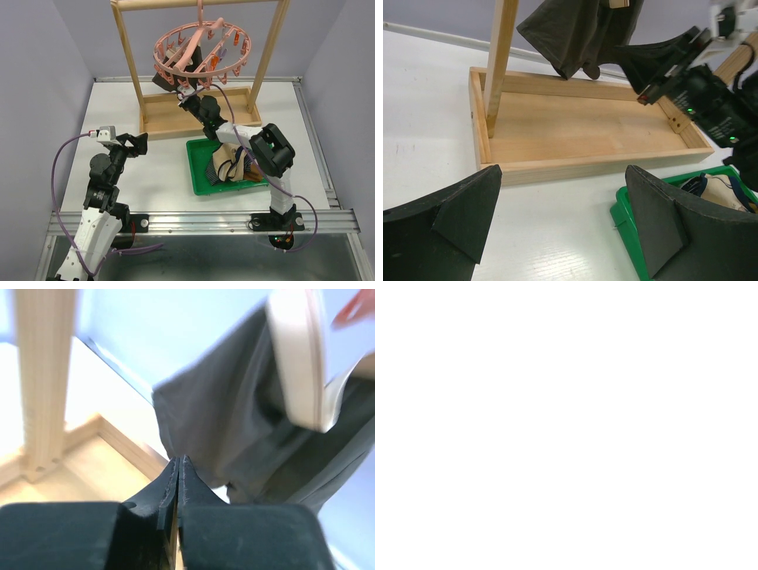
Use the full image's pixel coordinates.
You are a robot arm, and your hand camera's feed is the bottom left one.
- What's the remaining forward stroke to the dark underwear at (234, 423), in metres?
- 0.083 m.
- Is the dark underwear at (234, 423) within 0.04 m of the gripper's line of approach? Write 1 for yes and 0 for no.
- 0
